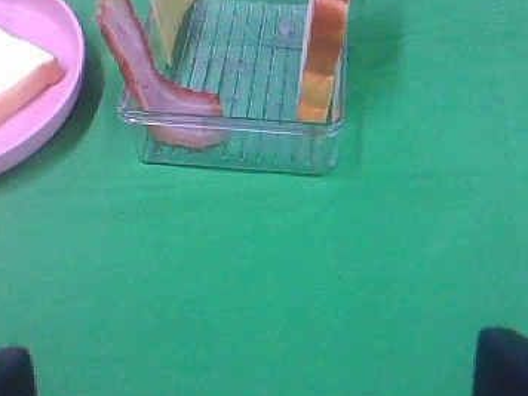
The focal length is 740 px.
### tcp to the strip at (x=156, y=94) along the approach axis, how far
13.7 inches from the fingertips.

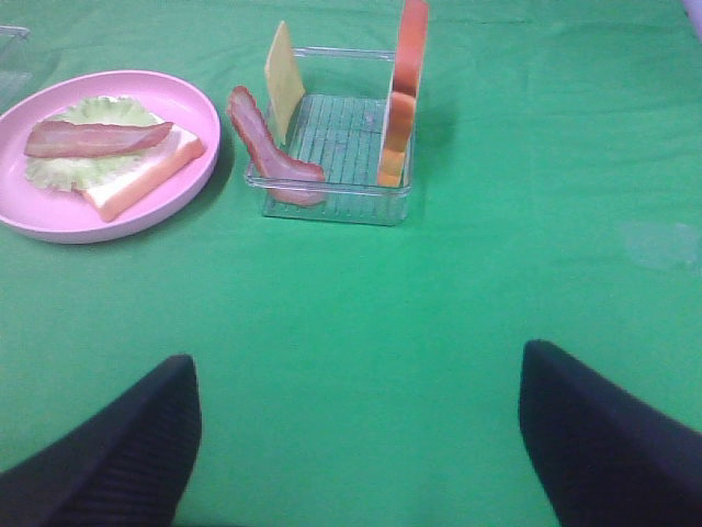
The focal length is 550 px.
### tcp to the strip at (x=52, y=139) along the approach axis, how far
14.7 inches from the fingertips.

